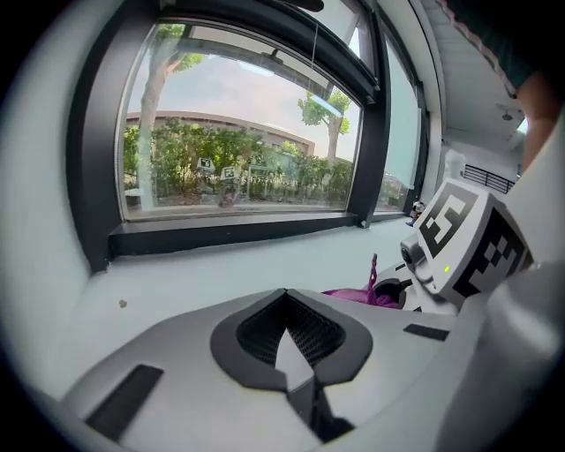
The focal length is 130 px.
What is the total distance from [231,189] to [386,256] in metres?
0.529

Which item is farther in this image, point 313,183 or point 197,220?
point 313,183

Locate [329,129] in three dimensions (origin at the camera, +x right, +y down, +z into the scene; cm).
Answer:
(18.9, -39.5, 46.3)

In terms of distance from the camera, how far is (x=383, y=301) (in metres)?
0.116

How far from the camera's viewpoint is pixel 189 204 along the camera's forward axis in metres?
0.313

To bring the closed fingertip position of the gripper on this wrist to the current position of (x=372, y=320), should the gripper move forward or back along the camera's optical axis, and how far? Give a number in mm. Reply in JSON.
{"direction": "back", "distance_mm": 55}

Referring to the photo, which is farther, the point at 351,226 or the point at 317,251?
the point at 351,226

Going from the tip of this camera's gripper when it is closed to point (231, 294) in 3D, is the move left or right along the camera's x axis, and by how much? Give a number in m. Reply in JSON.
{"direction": "left", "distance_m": 0.090}

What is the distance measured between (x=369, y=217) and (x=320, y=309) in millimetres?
661

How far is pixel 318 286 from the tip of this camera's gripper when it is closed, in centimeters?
15.1

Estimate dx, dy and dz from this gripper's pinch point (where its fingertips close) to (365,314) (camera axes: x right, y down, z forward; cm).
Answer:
(3.9, -0.2, -5.0)

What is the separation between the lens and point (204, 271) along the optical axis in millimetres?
218

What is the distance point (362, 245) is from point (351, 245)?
52 mm

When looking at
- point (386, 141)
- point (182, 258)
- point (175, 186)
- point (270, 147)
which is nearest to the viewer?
point (182, 258)

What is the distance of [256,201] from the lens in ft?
1.350

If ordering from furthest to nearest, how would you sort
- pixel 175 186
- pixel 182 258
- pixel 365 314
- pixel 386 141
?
pixel 386 141 → pixel 175 186 → pixel 182 258 → pixel 365 314

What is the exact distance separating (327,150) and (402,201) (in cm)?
162.4

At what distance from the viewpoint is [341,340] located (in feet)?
0.160

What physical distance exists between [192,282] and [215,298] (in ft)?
0.184

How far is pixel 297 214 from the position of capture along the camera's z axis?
0.462m

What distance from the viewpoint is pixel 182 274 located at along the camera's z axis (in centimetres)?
19.6

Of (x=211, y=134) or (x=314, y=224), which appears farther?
(x=314, y=224)

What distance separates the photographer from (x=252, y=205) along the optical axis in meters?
0.407

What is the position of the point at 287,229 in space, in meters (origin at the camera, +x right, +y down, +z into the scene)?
(0.011, 0.011, 0.391)

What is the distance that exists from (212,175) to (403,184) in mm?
1831

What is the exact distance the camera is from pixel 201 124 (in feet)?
0.854

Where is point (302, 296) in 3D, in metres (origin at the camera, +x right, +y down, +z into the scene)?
(0.014, 0.052, 0.091)
